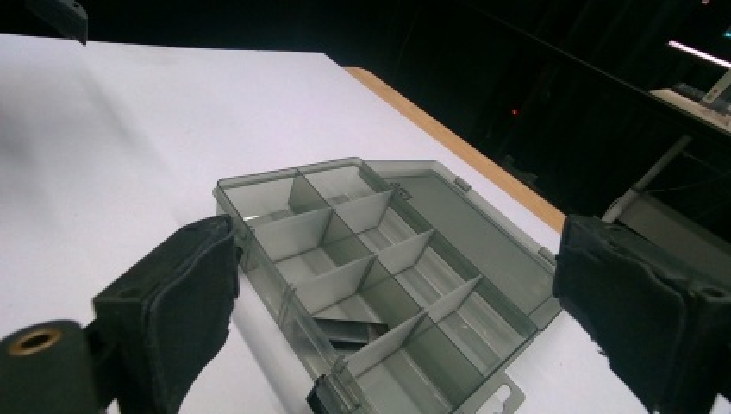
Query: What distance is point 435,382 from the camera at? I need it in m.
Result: 0.230 metres
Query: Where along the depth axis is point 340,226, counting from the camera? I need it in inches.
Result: 10.4 inches
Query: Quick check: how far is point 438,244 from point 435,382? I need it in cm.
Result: 9.6 centimetres
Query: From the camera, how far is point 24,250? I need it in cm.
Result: 21.6 centimetres
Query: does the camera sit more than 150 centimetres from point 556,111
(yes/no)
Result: Yes
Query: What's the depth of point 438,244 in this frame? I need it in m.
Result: 0.282 metres
